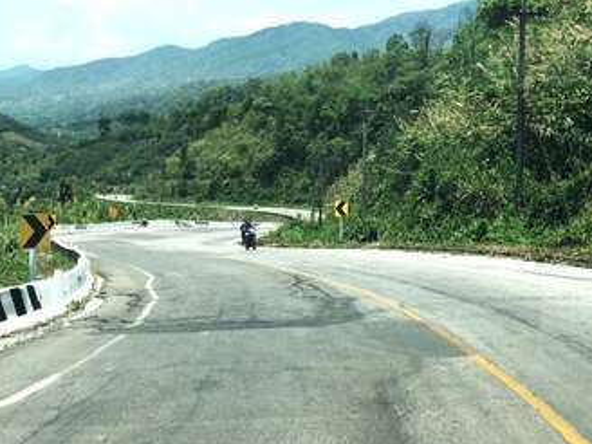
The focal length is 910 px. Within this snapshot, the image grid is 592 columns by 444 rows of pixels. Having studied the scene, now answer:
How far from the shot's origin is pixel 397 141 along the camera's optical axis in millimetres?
58310

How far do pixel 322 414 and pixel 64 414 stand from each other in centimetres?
218

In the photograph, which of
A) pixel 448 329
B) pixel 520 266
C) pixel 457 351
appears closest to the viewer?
pixel 457 351

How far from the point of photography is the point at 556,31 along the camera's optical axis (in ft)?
135

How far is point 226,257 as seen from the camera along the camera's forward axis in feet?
136

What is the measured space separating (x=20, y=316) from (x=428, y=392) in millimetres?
8531

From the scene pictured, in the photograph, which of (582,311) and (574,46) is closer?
(582,311)

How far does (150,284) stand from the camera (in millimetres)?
25357

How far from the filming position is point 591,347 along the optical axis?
1038 centimetres

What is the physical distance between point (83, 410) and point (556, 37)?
36.8m

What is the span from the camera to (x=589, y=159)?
35.1 m

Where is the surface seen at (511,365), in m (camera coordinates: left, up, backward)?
(-2.22, -1.47, -9.38)

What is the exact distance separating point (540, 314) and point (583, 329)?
67.5 inches

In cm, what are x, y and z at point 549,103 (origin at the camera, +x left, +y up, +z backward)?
(-1030, 481, -3674)

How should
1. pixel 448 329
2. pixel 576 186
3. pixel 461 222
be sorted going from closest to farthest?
pixel 448 329, pixel 576 186, pixel 461 222

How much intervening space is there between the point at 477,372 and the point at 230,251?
132 feet

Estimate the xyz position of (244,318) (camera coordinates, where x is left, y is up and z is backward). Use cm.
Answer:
(83, -156, -1469)

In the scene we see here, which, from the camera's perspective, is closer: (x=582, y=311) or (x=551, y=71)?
(x=582, y=311)

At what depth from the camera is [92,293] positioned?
71.0 feet

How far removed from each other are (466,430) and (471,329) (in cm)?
555

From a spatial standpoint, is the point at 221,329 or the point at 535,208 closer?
the point at 221,329

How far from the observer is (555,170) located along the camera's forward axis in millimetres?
36734

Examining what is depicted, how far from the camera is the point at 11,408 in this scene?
7971mm
